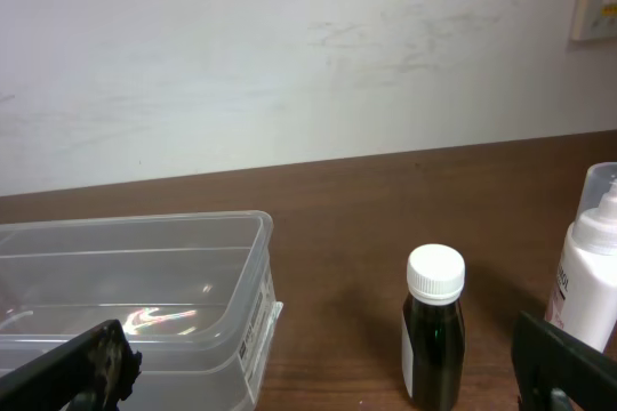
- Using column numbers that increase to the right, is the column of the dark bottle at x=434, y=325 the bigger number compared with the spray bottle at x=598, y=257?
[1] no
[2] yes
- 1
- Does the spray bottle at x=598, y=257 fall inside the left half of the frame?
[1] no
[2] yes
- 1
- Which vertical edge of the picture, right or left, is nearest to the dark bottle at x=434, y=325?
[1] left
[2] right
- 2
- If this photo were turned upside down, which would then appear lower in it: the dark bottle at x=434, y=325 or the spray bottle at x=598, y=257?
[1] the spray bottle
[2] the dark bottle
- 1
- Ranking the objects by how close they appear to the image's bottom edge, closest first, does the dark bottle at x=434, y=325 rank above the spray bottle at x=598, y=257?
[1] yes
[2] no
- 1
